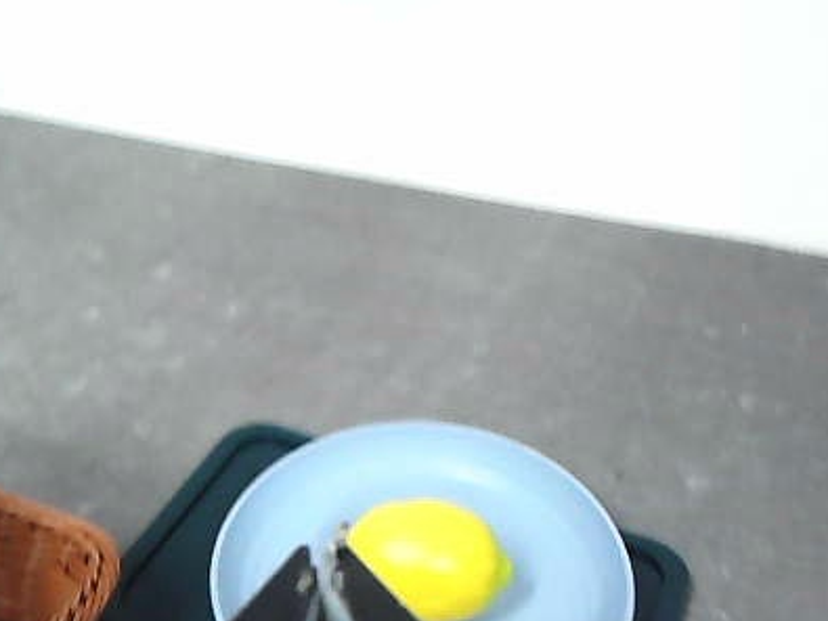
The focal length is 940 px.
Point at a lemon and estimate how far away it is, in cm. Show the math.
Location: (432, 559)
Endpoints: (385, 504), (488, 607)
Size in the image = √((488 − 385)² + (607 − 504)²) = 146 px
Physical size ≈ 6.5 cm
Distance from the camera = focal length × physical size / size in the image = 940 × 6.5 / 146 = 41.8 cm
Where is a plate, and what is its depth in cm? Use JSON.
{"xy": [579, 590], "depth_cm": 45.9}
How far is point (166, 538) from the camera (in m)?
0.51
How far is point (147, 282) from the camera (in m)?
0.74
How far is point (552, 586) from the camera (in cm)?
46.7
